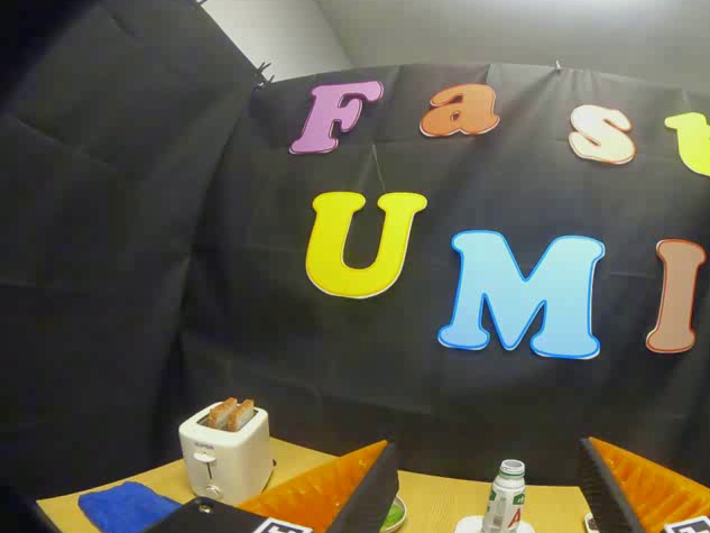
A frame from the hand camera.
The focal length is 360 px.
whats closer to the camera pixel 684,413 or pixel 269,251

Pixel 684,413 is closer to the camera.

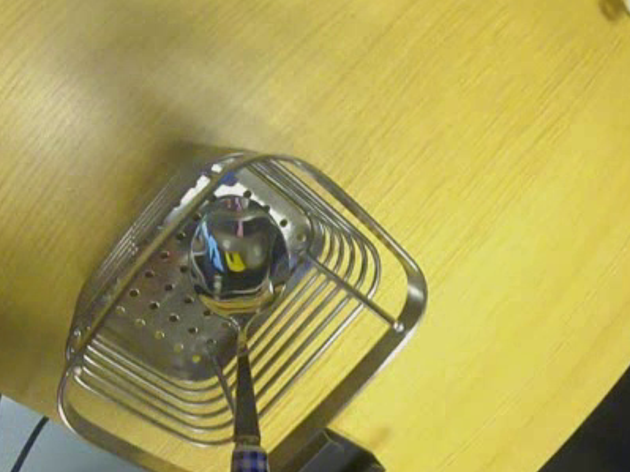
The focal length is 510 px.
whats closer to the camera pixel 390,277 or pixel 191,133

Pixel 191,133 is closer to the camera.

